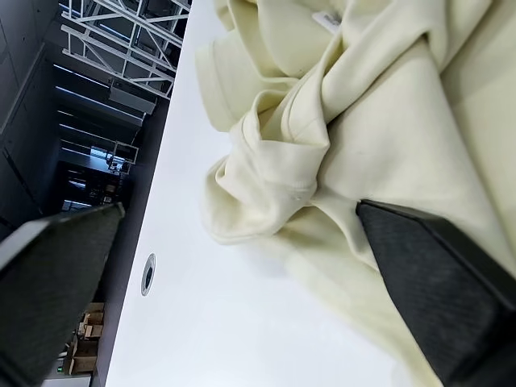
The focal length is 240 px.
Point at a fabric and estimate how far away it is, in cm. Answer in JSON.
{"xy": [339, 120], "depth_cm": 10.9}
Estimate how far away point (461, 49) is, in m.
0.10
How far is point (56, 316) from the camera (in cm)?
6.1
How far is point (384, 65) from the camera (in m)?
0.09
